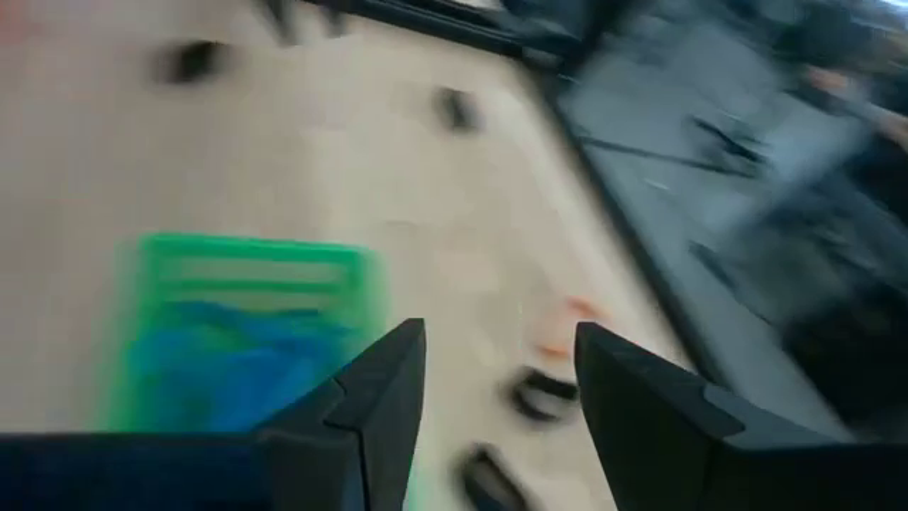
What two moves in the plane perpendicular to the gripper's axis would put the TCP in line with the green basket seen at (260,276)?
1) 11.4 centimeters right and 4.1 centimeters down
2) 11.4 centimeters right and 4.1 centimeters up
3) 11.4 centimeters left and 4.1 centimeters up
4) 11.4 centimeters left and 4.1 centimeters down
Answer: 4)
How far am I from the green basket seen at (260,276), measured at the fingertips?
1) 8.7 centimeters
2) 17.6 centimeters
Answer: 2)
